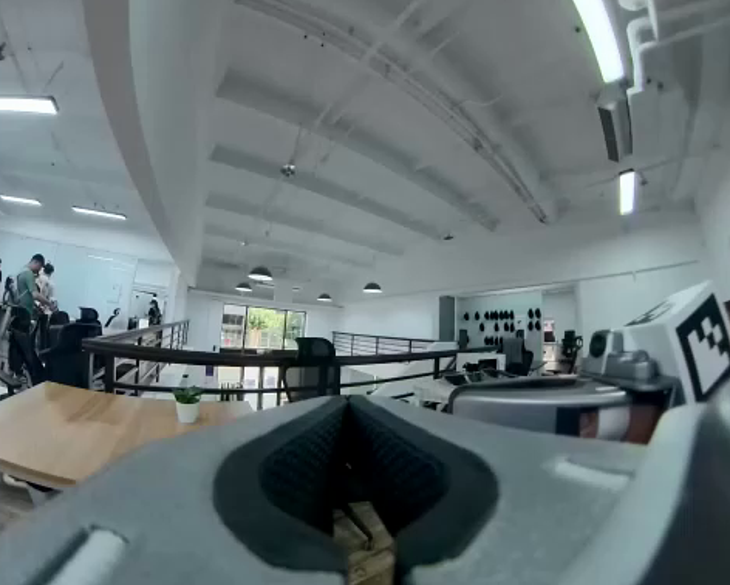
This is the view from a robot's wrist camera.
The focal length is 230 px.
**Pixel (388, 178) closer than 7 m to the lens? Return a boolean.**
true

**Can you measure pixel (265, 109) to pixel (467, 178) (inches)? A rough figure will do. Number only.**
127

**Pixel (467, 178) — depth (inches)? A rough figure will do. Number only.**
140

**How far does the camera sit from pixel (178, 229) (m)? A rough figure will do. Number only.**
2.47

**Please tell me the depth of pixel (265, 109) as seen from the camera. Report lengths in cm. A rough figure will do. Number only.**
204

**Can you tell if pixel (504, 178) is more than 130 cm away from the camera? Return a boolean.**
true

